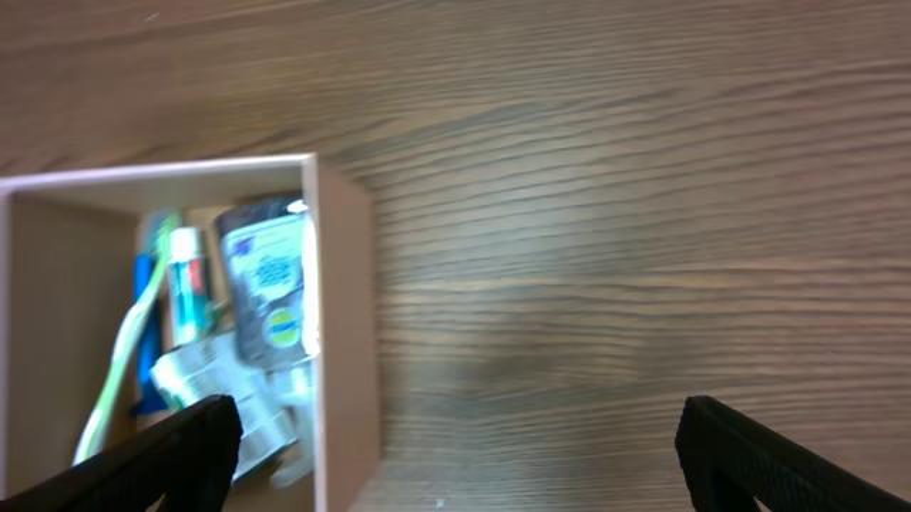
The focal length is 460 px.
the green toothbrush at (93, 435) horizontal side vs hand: Left.
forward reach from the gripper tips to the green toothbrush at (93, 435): 13.7 cm.
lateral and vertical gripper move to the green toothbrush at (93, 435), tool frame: Left: 22.3 cm / down: 14.9 cm.
